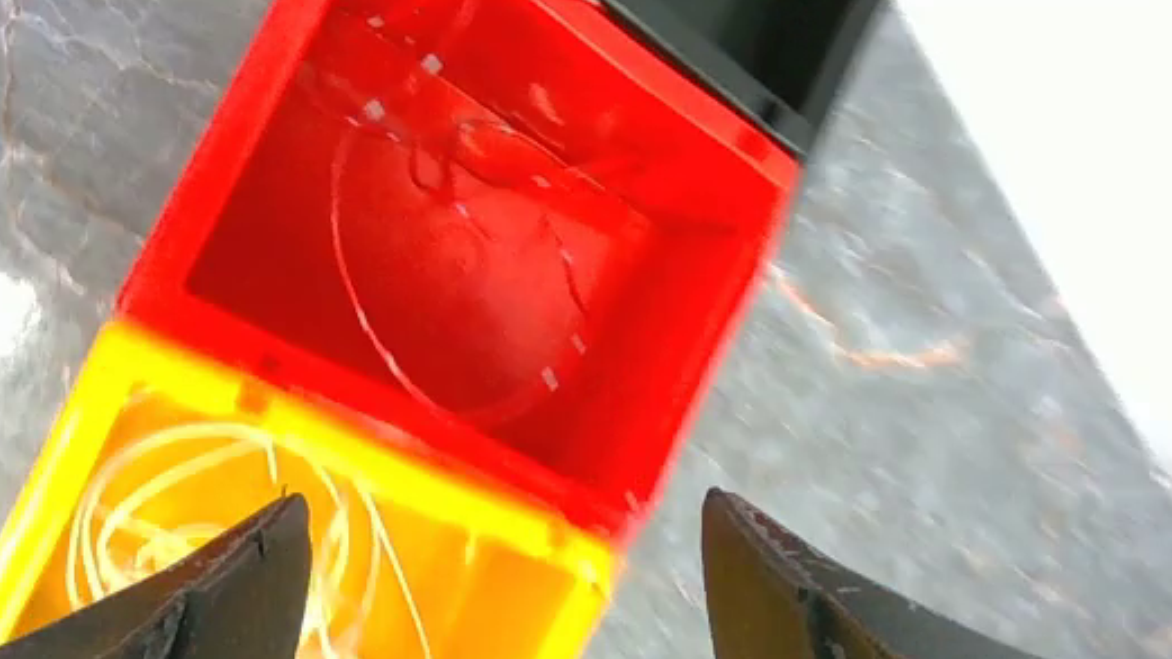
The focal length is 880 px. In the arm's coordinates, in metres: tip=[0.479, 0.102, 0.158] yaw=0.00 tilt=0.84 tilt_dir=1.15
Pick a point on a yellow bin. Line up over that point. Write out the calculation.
Yellow bin: pixel (169, 446)
Spot straight below the gripper: (386, 456)
Offset right in the image ≈ -0.045 m
Offset up in the image ≈ -0.006 m
Image right, in the arm's axes = (cos(yaw), sin(yaw)) = (cos(0.00), sin(0.00)) = (1.000, 0.000)
Image up, in the arm's axes = (-sin(yaw), cos(yaw)) = (0.000, 1.000)
Move = offset right * image right + offset up * image up = -0.045 * (1.000, 0.000) + (-0.006) * (0.000, 1.000) = (-0.045, -0.006) m
Target = tip + move = (0.479, 0.102) + (-0.045, -0.006) = (0.434, 0.096) m
Distance to move = sqrt((-0.045)^2 + (-0.006)^2) = 0.045 m
Lined up already (within 0.02 m)? 0.045 >= 0.02, so no
